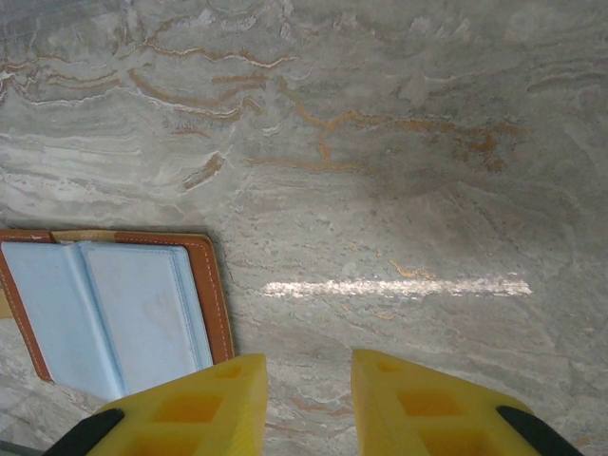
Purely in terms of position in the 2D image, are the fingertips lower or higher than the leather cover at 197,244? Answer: lower
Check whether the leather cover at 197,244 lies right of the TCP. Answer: no
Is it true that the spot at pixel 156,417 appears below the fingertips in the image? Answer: yes
